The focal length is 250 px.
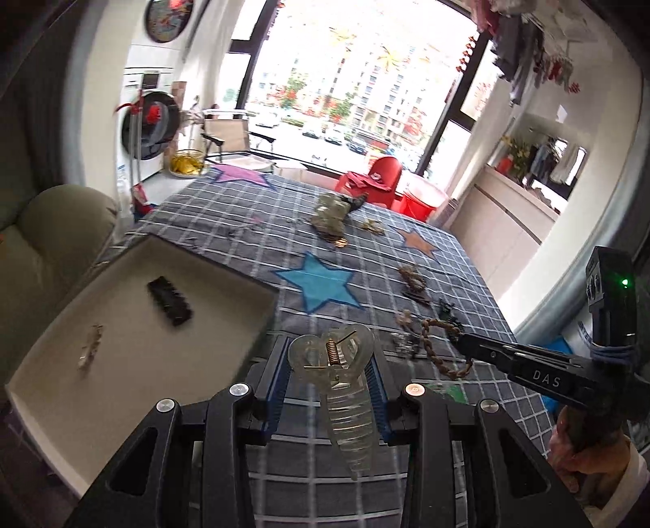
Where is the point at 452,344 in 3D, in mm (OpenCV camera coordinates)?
(198, 105, 353)

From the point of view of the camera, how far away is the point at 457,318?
0.39 meters

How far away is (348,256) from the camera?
44.2 cm

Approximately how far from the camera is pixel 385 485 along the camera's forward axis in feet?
0.56

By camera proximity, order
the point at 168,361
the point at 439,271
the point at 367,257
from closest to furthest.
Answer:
the point at 168,361, the point at 367,257, the point at 439,271

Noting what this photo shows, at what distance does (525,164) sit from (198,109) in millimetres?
2813

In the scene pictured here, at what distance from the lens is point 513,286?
1.24 meters

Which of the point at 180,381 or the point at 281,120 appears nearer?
the point at 180,381

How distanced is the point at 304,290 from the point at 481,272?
1856 millimetres

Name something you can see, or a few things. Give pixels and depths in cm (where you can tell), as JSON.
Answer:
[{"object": "sofa", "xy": [53, 228]}, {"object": "small silver clip", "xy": [90, 345]}, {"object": "open white box", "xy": [134, 366], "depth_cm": 17.8}, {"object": "black beaded clip", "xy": [170, 301], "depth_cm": 24.0}]

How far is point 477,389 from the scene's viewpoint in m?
0.29

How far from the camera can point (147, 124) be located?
110.3 cm

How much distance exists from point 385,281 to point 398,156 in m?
2.11

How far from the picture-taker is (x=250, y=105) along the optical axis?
1.77 metres

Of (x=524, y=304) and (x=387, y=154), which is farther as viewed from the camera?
(x=387, y=154)

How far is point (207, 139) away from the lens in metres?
1.28

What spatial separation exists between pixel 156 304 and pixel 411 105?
7.801 ft

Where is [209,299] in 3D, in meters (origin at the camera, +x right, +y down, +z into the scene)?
(-0.138, 0.025, 0.270)
